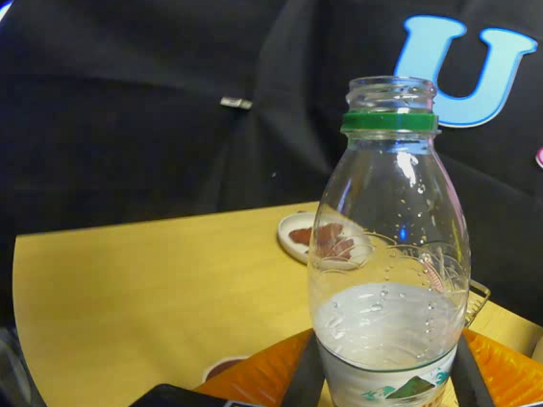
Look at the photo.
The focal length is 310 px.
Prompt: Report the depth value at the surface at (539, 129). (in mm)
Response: 430 mm

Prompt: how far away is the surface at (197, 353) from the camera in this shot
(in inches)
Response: 13.5 in

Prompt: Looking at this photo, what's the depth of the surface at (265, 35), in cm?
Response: 96.9 cm

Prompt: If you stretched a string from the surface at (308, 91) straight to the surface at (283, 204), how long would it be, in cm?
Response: 43.7 cm

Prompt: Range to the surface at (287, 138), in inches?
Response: 39.4 in

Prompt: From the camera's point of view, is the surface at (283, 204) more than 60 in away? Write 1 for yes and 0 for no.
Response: 0

